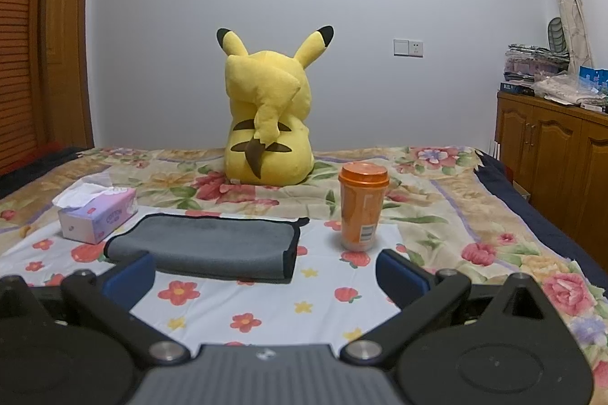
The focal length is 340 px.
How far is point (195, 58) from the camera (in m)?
1.805
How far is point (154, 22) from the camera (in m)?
1.765
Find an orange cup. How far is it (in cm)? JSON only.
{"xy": [364, 182], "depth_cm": 48.2}
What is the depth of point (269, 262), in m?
0.449
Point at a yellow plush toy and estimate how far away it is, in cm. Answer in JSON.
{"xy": [266, 84], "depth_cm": 78.4}
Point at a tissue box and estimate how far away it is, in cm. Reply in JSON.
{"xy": [90, 223], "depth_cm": 51.6}
